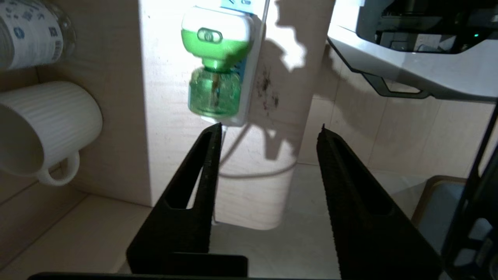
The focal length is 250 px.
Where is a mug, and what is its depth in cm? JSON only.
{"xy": [51, 115], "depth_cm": 27.4}
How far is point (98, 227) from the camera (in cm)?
36.0
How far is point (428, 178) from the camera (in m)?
1.112
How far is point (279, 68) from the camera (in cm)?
28.2
